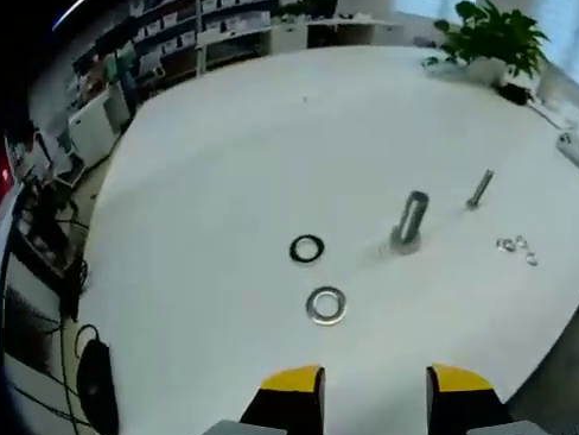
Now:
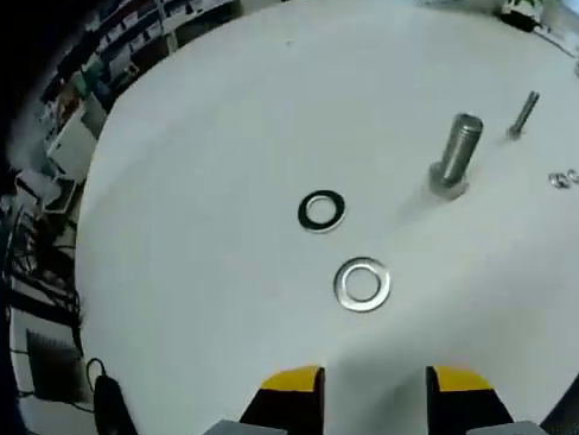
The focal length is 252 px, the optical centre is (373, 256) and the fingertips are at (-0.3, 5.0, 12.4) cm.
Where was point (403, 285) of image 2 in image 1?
[357, 310]
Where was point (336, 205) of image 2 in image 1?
[318, 247]
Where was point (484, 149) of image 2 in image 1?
[440, 217]
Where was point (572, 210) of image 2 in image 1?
[514, 271]
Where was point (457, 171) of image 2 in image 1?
[410, 234]
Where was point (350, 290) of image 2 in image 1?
[318, 309]
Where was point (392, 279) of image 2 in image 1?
[348, 305]
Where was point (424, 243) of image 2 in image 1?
[378, 283]
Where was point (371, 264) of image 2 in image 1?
[336, 293]
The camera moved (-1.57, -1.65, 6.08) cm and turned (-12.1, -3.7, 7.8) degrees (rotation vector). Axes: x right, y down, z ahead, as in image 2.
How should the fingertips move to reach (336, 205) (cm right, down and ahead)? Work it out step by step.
In image 1: (318, 247)
Lens distortion: small
Without the rotation = (318, 247) rotated by (12.1, 3.7, -7.8) degrees = (329, 200)
Shift in x = 329 - 336 = -7 px, too small to triangulate
Depth ≈ 18.3 cm
Right of the camera = (x - centre x) × depth / focal length = (336 - 373) × 18.3 / 252 = -2.7 cm
Down from the camera = (y - centre y) × depth / focal length = (205 - 256) × 18.3 / 252 = -3.7 cm
From the fingertips = (right, down, depth) - fingertips = (-2.7, -3.7, 18.3) - (-0.3, 5.0, 12.4) = (-2.4, -8.7, 5.9) cm
Is that point where the fingertips would close? no
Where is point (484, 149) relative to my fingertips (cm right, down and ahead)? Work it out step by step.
In image 1: (440, 217)
Lens distortion: too large to triangulate
Depth ≈ 20.7 cm
Right of the camera ≈ 10.6 cm
Down from the camera ≈ -10.2 cm
From the fingertips = (right, down, depth) - fingertips = (10.6, -10.2, 20.7) - (-0.3, 5.0, 12.4) = (10.9, -15.2, 8.3) cm
Is that point where the fingertips would close? no
